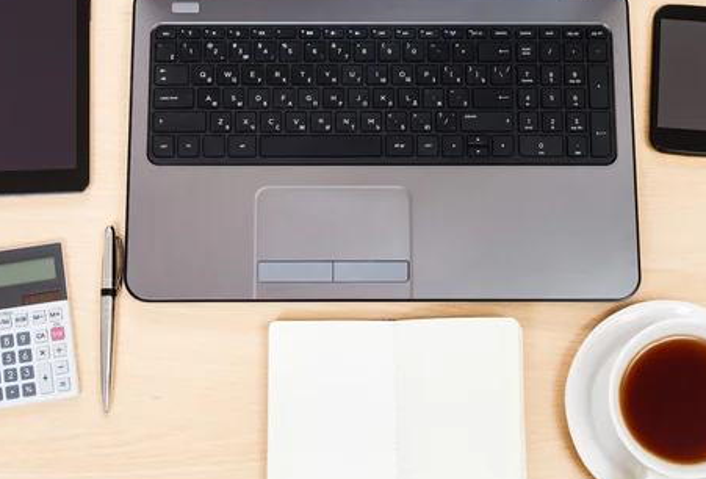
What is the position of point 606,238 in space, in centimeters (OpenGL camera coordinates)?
(21, 0, -68)

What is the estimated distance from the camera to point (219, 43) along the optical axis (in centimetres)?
71

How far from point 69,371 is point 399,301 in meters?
0.28

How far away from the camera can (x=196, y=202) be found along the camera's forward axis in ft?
2.27

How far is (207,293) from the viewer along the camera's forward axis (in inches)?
27.0

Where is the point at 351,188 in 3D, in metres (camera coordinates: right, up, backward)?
(0.00, 0.04, -0.69)

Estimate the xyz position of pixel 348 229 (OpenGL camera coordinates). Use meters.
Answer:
(0.00, 0.01, -0.69)

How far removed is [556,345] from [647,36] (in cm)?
29

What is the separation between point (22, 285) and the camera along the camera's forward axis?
0.69 meters

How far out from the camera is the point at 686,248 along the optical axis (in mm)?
702

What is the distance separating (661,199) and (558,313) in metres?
0.14

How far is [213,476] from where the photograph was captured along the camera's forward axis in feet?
2.20

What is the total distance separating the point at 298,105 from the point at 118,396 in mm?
286

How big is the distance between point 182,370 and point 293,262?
129 mm

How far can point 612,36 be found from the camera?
0.71 m

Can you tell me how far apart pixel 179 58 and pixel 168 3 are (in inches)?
2.1

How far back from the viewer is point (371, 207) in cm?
69

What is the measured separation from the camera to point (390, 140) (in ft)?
2.29
